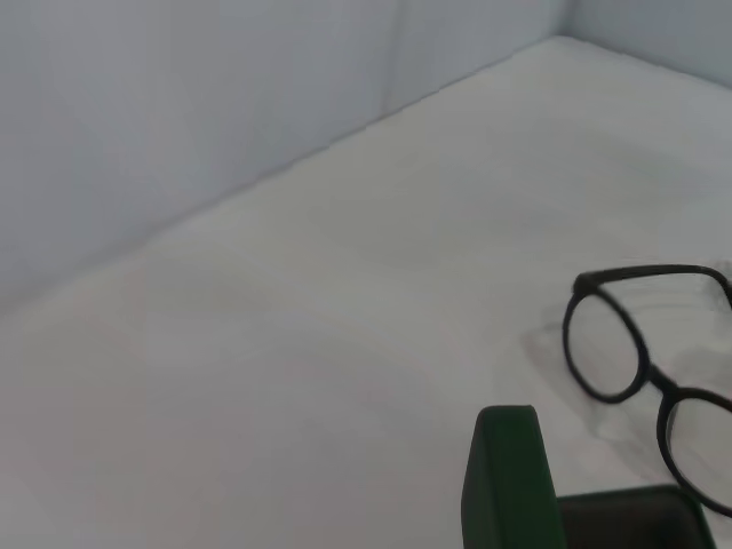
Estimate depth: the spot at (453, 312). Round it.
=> 17 in.
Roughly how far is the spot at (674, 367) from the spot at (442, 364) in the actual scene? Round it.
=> 6 in.
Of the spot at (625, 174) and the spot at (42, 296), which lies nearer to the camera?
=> The spot at (42, 296).
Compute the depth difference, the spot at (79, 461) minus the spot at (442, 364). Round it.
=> -3 in.
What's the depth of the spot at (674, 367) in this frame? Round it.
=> 16 in.
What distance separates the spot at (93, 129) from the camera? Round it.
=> 15 in.
